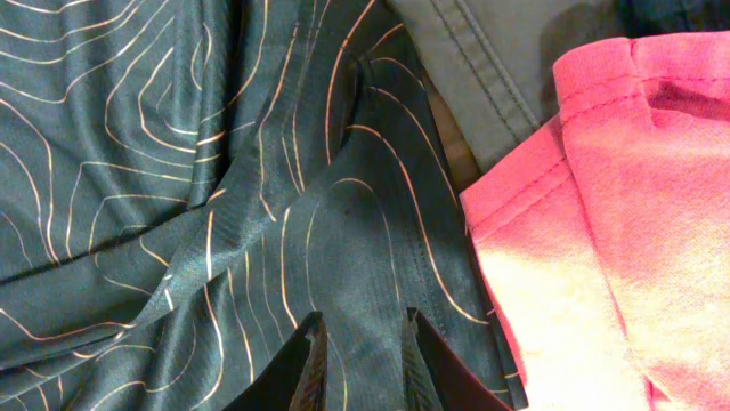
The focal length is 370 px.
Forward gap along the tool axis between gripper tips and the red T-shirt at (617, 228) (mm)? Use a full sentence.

The along-axis distance from the fingertips to the red T-shirt at (617, 228) works out to 30 mm.

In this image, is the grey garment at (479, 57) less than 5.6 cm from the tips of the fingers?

No.

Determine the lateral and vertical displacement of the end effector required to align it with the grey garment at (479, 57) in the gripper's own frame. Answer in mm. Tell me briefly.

Shift 40 mm to the right and 64 mm up.

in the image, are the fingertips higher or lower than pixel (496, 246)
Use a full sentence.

The fingertips are lower in the image.

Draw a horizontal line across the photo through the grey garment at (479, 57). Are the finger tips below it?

Yes.

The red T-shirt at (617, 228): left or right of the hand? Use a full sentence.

The red T-shirt at (617, 228) is positioned to the gripper's right.

